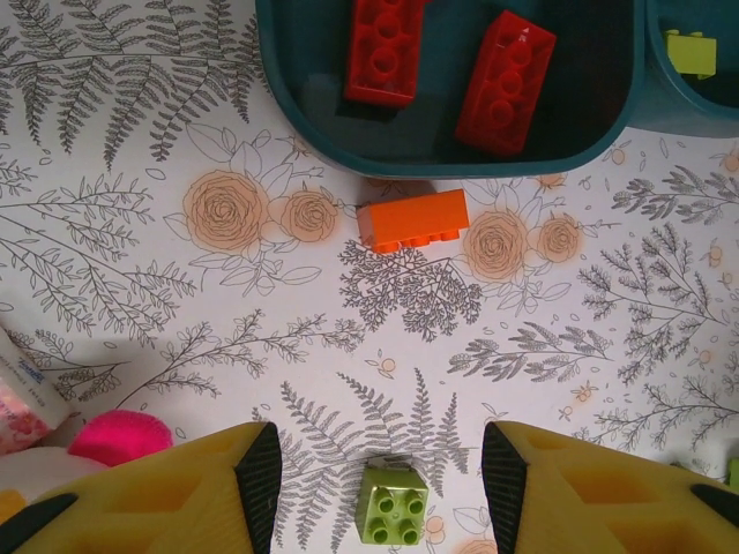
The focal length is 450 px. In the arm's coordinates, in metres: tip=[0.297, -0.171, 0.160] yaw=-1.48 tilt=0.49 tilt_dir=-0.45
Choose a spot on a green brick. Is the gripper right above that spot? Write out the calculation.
Green brick: pixel (394, 495)
Going straight down, the gripper lands at: (305, 335)
Error right in the image ≈ 0.042 m
Error up in the image ≈ -0.083 m
Image right, in the arm's axes = (cos(yaw), sin(yaw)) = (cos(-1.48), sin(-1.48)) = (0.091, -0.996)
Image up, in the arm's axes = (-sin(yaw), cos(yaw)) = (0.996, 0.091)
Move = error right × image right + error up × image up = 0.042 × (0.091, -0.996) + (-0.083) × (0.996, 0.091) = (-0.079, -0.049) m
Target = tip + move = (0.297, -0.171) + (-0.079, -0.049) = (0.218, -0.220) m
Length of the move = √((-0.079)² + (-0.049)²) = 0.093 m
Lined up (within 0.02 m)? 0.093 ≥ 0.02, so no
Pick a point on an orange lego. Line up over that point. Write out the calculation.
Orange lego: pixel (422, 219)
Going straight down, the gripper lands at: (305, 335)
Error right in the image ≈ 0.052 m
Error up in the image ≈ 0.056 m
Image right, in the arm's axes = (cos(yaw), sin(yaw)) = (cos(-1.48), sin(-1.48)) = (0.091, -0.996)
Image up, in the arm's axes = (-sin(yaw), cos(yaw)) = (0.996, 0.091)
Move = error right × image right + error up × image up = 0.052 × (0.091, -0.996) + 0.056 × (0.996, 0.091) = (0.061, -0.047) m
Target = tip + move = (0.297, -0.171) + (0.061, -0.047) = (0.358, -0.218) m
Length of the move = √(0.061² + (-0.047)²) = 0.077 m
Already lined up (within 0.02 m)? 0.077 ≥ 0.02, so no
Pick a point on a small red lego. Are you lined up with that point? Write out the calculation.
Small red lego: pixel (516, 49)
Going straight down, the gripper lands at: (305, 335)
Error right in the image ≈ 0.108 m
Error up in the image ≈ 0.145 m
Image right, in the arm's axes = (cos(yaw), sin(yaw)) = (cos(-1.48), sin(-1.48)) = (0.091, -0.996)
Image up, in the arm's axes = (-sin(yaw), cos(yaw)) = (0.996, 0.091)
Move = error right × image right + error up × image up = 0.108 × (0.091, -0.996) + 0.145 × (0.996, 0.091) = (0.154, -0.094) m
Target = tip + move = (0.297, -0.171) + (0.154, -0.094) = (0.451, -0.265) m
Length of the move = √(0.154² + (-0.094)²) = 0.180 m
Lined up (within 0.02 m)? 0.180 ≥ 0.02, so no
